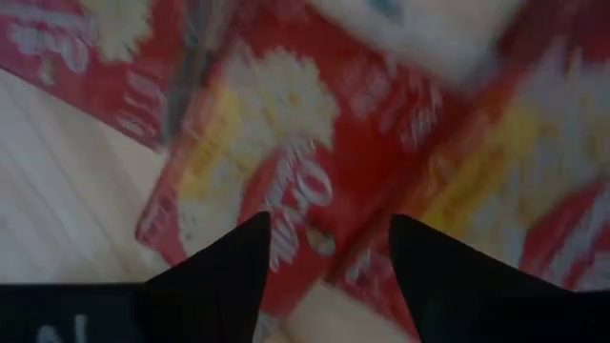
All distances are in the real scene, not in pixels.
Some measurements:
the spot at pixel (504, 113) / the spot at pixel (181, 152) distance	14.4 centimeters
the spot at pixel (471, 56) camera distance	11.9 centimeters
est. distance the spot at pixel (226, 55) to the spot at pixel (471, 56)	10.2 centimeters
